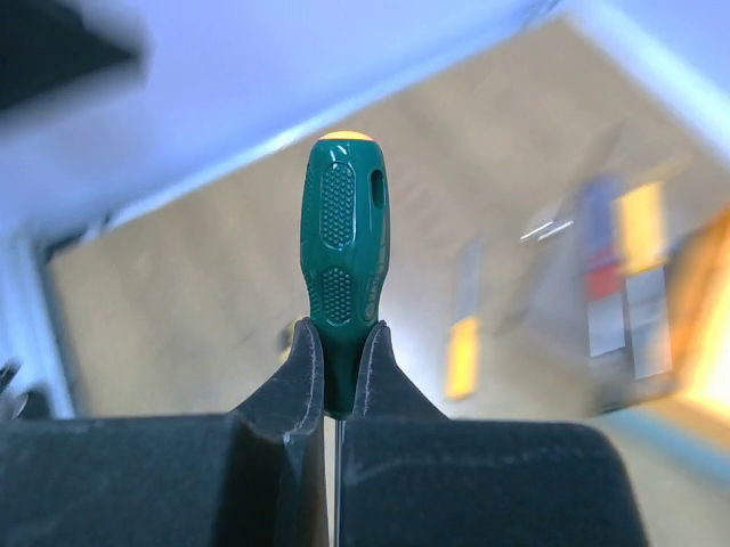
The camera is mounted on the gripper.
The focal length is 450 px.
- Which is the far one, the surface at (311,130) or the surface at (307,255)?
- The surface at (311,130).
- Camera-to-surface at (405,149) range? Spell it out.
- Fifty-one centimetres.
- Checking: how far is the surface at (557,360) from my camera right now? Spell it out.
- Forty centimetres.
- What's the camera's distance to the surface at (244,132)? Spell it out.
- Fifty-six centimetres.
- distance from the surface at (508,364) to the surface at (244,132)? Spell it out.
- Forty-one centimetres.
- farther from camera: the surface at (349,251) than the surface at (508,364)? (Y/N)
- N.
